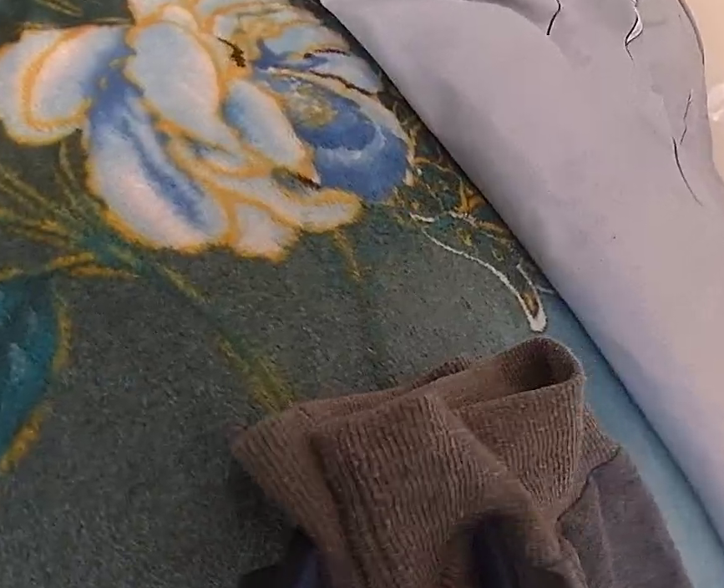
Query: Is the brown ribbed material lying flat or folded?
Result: The brown ribbed material is folded over on itself.
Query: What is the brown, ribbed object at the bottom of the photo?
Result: It appears to be the ribbed knitted part of a garment, such as a cuff or waistband.
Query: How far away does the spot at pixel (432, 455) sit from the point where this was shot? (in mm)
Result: Relative to the camera, the spot at pixel (432, 455) sits at a depth of 104 millimetres.
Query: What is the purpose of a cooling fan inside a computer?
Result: A cooling fan moves air through the computer to carry heat away from its components.
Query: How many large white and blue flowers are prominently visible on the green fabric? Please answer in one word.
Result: One
